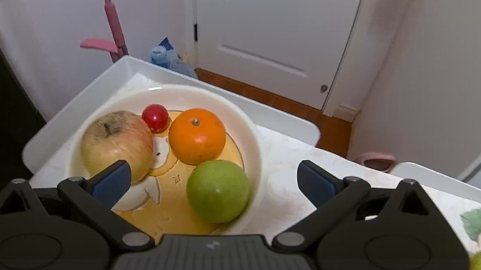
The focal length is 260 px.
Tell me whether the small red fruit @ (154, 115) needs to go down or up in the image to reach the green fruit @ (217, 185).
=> Down.
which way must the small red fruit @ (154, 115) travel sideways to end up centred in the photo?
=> Right.
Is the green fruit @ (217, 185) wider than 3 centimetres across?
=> Yes.
